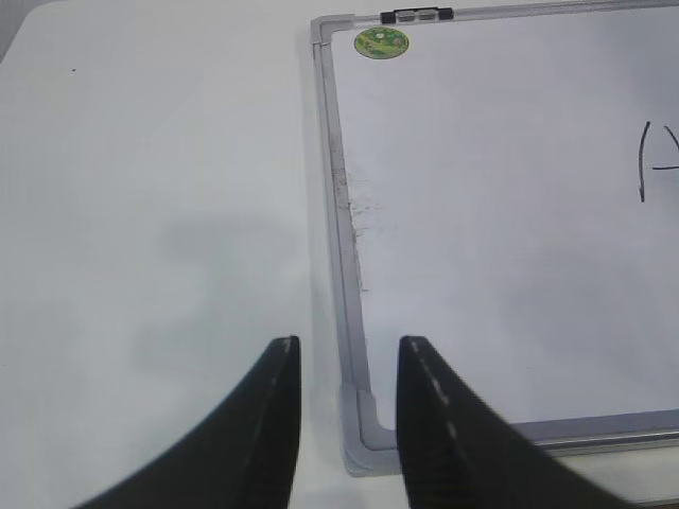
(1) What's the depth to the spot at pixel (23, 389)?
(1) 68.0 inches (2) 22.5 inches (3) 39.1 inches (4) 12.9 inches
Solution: 4
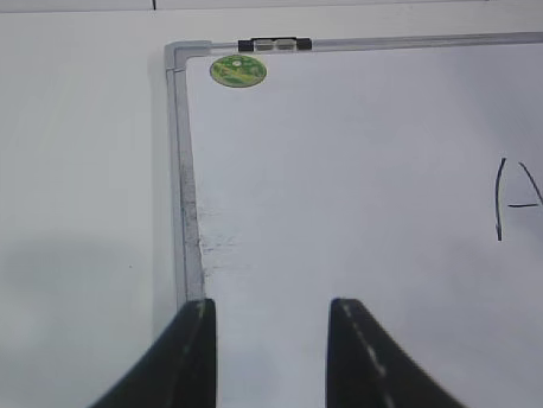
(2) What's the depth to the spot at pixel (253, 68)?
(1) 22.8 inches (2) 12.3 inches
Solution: 1
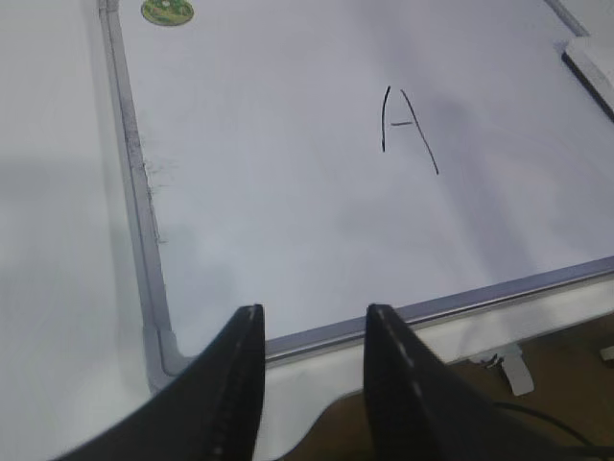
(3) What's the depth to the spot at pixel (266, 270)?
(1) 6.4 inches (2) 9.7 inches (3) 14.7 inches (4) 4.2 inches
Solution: 3
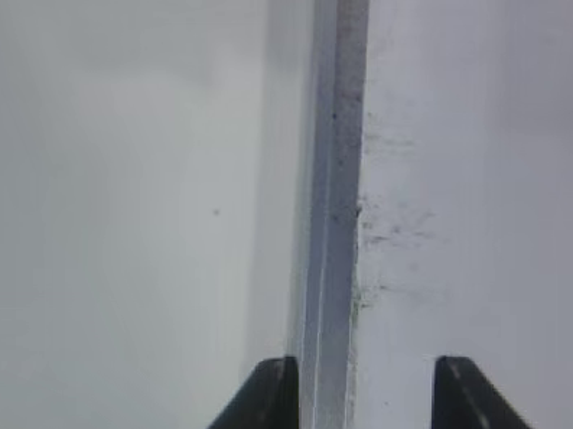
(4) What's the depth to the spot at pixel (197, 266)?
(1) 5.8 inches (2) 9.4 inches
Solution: 2
